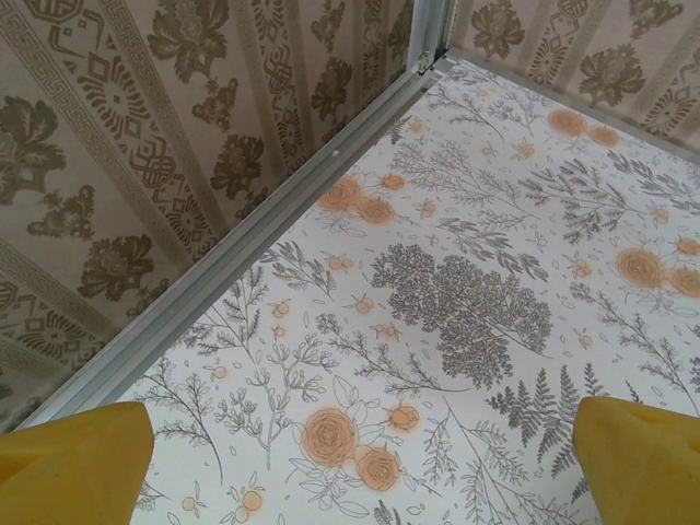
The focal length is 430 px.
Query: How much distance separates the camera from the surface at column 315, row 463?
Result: About 11.7 inches.
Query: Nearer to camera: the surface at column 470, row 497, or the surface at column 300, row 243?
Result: The surface at column 470, row 497 is closer to the camera.
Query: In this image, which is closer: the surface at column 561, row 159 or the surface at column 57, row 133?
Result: Pretty sure it's the surface at column 57, row 133.
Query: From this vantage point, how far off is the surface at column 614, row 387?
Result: Roughly 12.7 inches.
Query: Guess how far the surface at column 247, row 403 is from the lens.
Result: Roughly 12.5 inches from the viewpoint.
